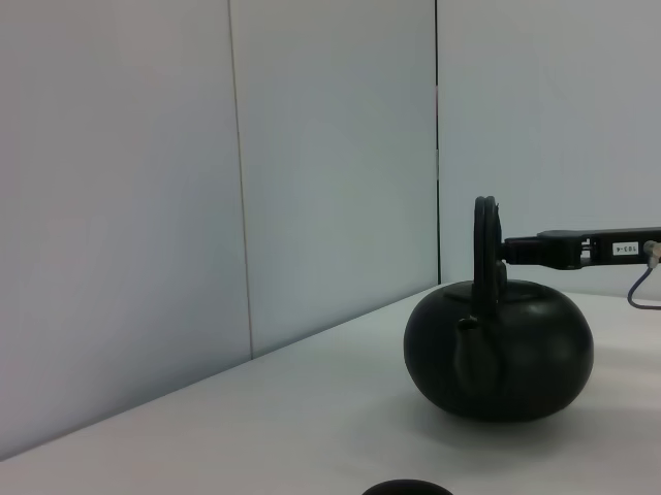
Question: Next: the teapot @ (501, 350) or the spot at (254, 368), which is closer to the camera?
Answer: The teapot @ (501, 350).

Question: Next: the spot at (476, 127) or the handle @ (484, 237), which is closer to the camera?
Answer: The handle @ (484, 237).

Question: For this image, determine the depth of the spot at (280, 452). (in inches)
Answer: 17.4 inches.

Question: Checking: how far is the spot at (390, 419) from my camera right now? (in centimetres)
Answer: 48.5 centimetres.

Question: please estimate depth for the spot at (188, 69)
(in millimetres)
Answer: 559 millimetres.

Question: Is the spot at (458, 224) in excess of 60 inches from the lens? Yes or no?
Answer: No.

